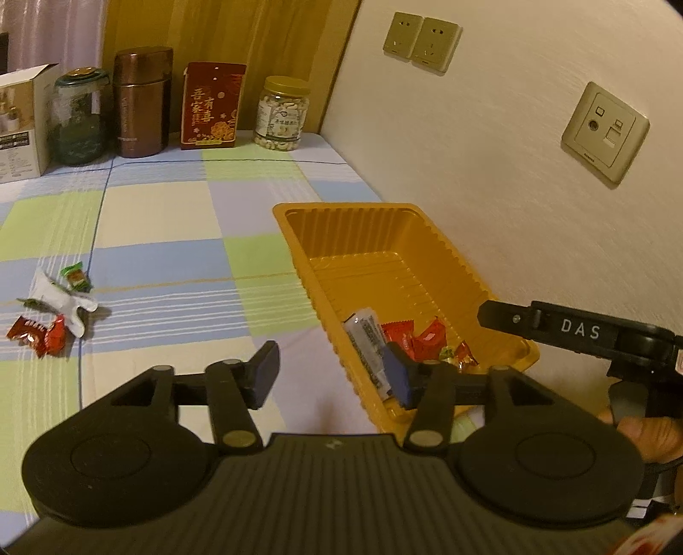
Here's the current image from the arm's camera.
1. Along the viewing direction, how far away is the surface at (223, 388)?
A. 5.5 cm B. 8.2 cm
B. 8.2 cm
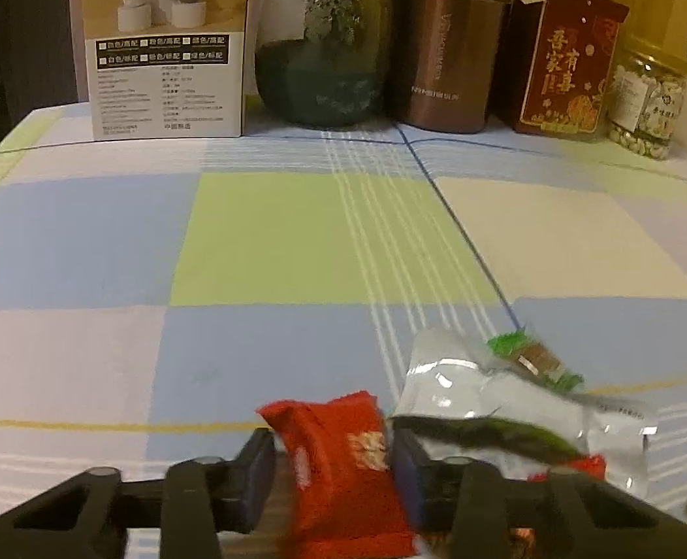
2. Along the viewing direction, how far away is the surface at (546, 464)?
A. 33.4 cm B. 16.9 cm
B. 16.9 cm
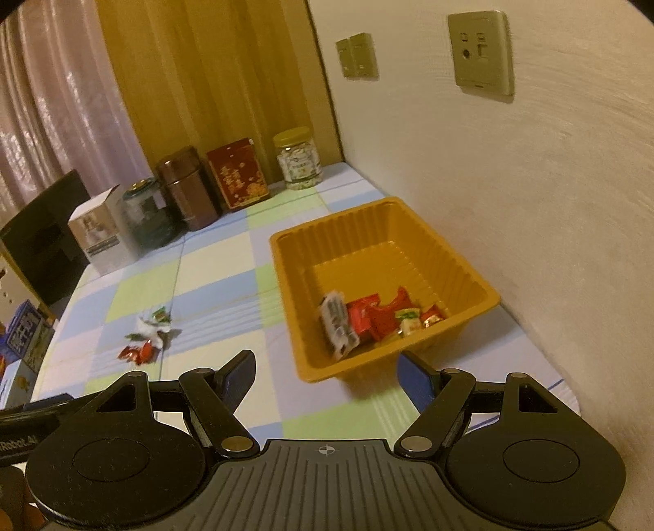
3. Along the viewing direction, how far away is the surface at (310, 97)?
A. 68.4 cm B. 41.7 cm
A. 68.4 cm
